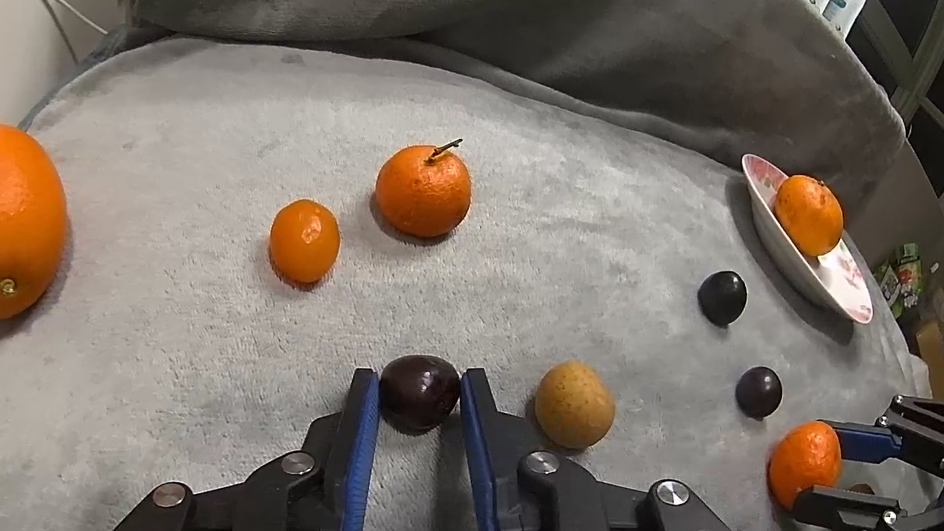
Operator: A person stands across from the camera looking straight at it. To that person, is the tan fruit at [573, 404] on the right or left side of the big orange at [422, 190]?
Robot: left
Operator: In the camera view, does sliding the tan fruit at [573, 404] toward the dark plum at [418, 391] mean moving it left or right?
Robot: left
